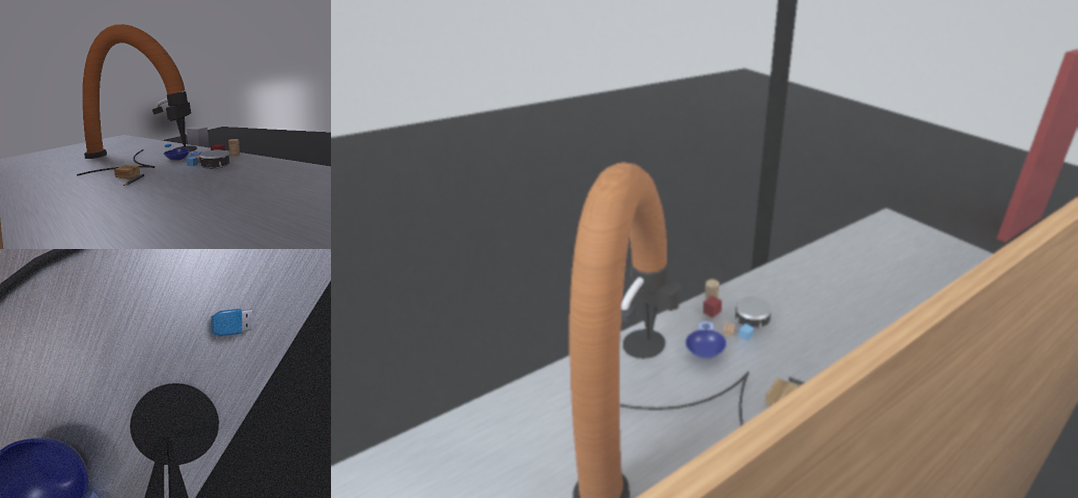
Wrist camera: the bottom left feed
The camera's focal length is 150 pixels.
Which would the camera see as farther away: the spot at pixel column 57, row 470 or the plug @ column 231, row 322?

The spot at pixel column 57, row 470.

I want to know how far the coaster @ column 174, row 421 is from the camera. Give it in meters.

0.155 meters.

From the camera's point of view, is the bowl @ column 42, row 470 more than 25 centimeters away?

No.

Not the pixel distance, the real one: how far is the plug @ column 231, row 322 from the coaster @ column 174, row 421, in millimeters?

109 millimeters.

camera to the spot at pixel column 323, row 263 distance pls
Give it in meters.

0.133 meters.

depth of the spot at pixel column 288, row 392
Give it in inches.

41.1 inches.

